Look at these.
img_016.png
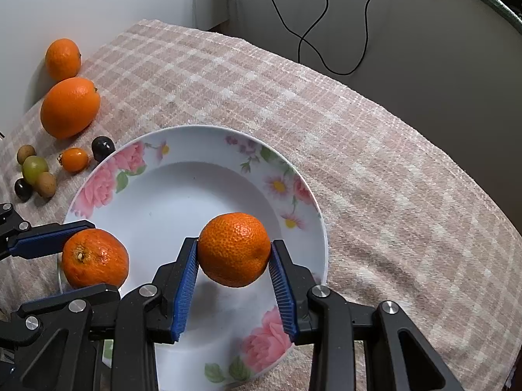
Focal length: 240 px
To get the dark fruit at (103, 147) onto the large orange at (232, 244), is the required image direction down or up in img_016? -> Down
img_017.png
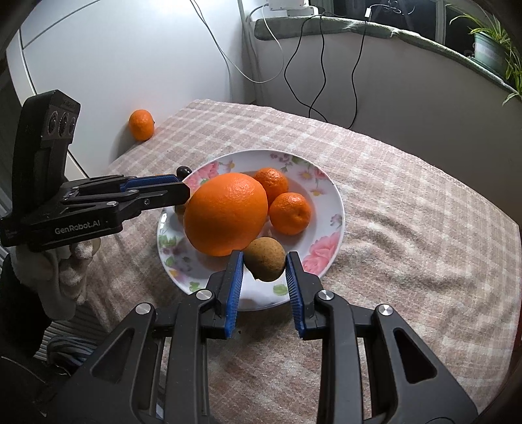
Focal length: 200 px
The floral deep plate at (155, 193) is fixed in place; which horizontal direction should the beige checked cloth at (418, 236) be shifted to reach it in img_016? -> Left
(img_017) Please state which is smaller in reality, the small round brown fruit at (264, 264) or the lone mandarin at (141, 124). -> The small round brown fruit
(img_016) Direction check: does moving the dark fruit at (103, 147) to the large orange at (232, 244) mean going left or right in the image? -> Right
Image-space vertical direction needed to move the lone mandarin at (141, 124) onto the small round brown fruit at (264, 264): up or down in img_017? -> Down
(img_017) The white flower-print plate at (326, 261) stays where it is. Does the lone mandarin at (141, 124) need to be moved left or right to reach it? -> Right
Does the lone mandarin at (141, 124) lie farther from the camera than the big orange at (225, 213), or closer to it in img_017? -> Farther
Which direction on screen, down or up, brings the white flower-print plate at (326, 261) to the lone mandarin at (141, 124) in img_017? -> Up
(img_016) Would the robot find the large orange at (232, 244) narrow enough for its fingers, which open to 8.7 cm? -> Yep
